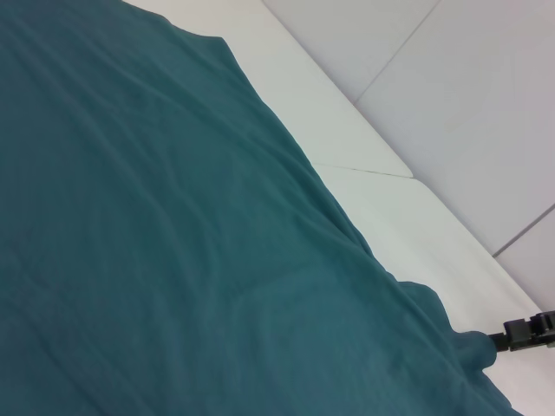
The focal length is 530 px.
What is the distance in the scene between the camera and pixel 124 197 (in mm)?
385

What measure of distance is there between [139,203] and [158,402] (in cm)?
15.8

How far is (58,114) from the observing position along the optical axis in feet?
1.343

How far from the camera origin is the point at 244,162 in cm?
54.0

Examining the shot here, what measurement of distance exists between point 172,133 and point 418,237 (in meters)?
0.373

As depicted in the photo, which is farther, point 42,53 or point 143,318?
point 42,53

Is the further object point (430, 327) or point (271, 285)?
point (430, 327)

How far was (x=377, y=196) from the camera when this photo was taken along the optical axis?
724 mm

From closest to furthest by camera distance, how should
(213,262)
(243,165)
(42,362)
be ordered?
(42,362)
(213,262)
(243,165)

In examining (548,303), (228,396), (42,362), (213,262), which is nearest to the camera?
(42,362)

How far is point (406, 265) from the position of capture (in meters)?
0.615

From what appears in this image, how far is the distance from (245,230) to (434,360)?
20.2 cm

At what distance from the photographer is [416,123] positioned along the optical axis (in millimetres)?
923

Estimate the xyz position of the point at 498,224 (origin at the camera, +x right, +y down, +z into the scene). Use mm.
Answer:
(358, 19, 841)

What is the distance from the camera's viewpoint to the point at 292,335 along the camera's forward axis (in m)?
0.389

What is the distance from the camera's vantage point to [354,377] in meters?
0.399

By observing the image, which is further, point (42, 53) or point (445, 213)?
point (445, 213)

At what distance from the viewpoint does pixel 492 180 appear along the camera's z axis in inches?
33.23

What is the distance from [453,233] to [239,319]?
540 mm

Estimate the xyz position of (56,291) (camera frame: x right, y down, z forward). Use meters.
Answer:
(-0.117, 0.043, 0.290)

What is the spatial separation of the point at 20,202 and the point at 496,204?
72.5 centimetres

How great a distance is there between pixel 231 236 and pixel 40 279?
172 mm

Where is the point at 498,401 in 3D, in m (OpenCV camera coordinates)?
(0.206, 0.173, 0.485)
